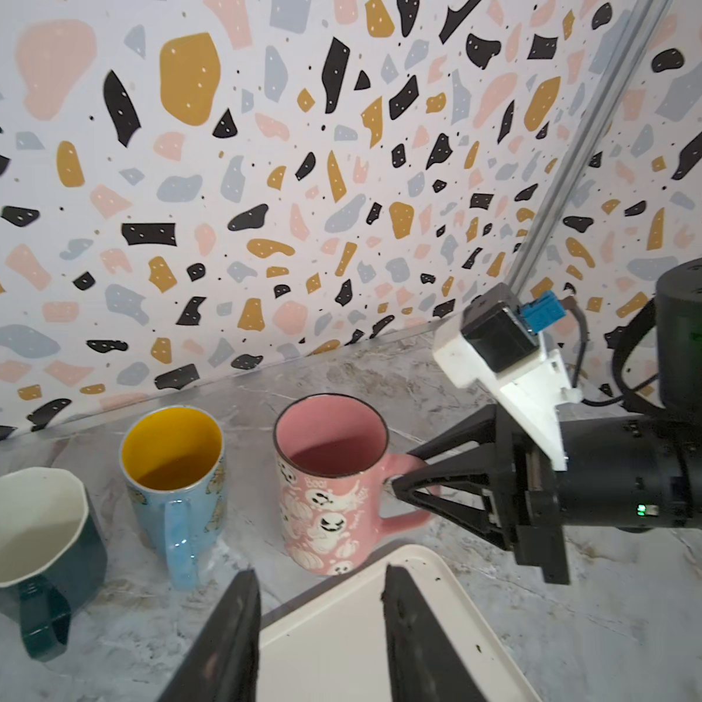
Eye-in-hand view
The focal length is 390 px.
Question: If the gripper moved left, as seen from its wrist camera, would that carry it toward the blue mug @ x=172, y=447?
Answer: Yes

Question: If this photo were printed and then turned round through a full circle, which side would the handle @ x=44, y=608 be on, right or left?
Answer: Left

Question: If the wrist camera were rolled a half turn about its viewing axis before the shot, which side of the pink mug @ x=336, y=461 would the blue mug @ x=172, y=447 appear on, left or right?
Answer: Right

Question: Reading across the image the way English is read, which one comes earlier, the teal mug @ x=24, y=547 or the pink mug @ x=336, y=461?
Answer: The teal mug

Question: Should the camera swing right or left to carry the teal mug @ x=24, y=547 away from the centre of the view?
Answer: Right

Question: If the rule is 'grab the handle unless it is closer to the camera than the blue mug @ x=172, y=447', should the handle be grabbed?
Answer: No

